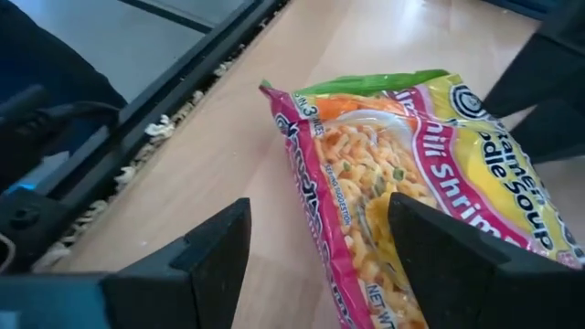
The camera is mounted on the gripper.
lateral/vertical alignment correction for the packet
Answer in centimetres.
2.7 centimetres to the right and 2.5 centimetres up to line up with the packet.
